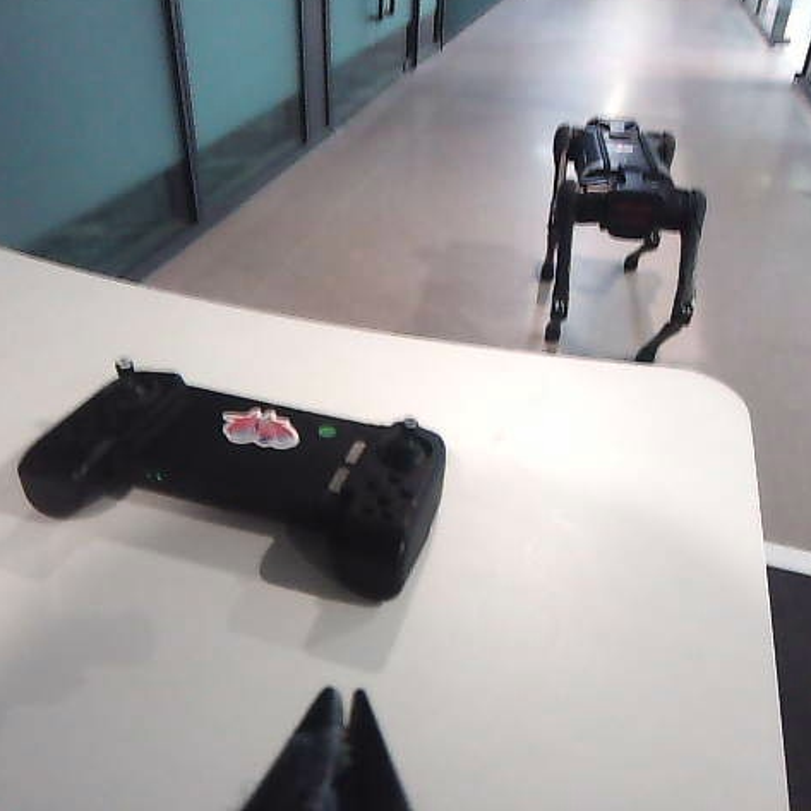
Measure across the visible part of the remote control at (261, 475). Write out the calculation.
Physical span ~ 20.7 cm
Opposite edges: (60, 423), (432, 519)
Apparent span = sqrt((432 - 60)**2 + (519 - 423)**2) = 384 px
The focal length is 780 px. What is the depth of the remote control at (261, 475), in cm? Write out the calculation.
Depth = focal length * physical span / apparent span = 780 * 20.7 / 384 = 42.0 cm
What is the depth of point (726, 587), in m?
0.40
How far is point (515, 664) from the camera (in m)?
0.36
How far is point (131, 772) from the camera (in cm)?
30.9
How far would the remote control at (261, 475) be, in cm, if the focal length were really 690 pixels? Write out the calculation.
Depth = focal length * physical span / apparent span = 690 * 20.7 / 384 = 37.2 cm
